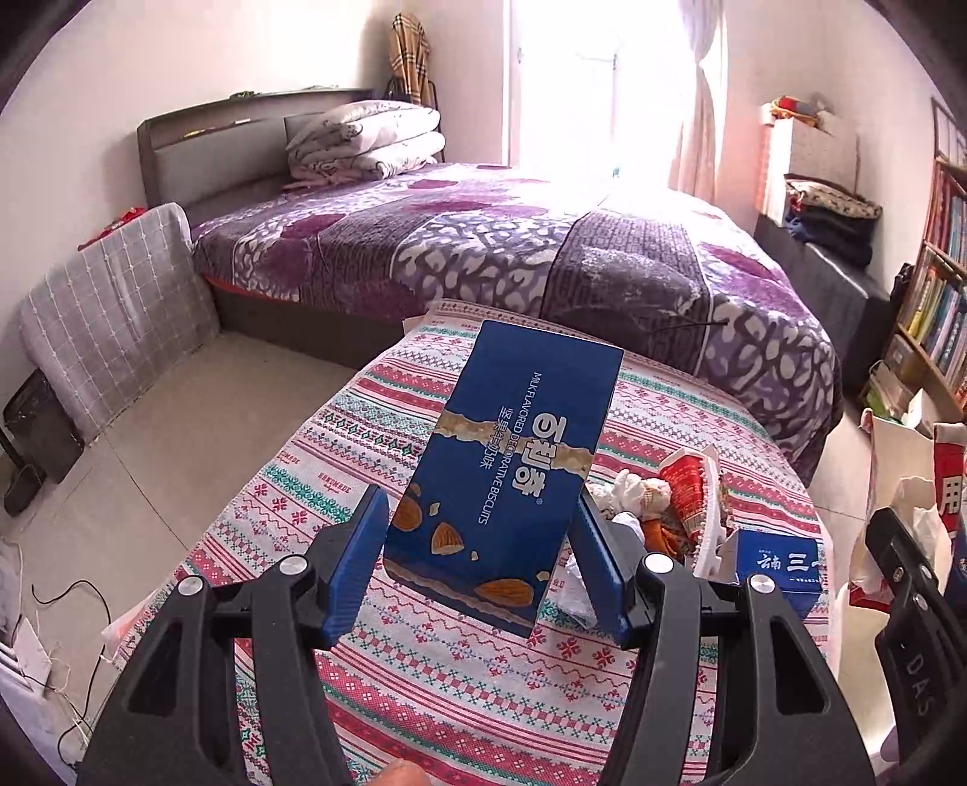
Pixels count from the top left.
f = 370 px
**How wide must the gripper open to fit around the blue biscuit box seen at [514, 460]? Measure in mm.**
52

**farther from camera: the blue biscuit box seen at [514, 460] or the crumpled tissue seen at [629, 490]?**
crumpled tissue

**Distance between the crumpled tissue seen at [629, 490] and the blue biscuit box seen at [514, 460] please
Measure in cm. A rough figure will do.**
21

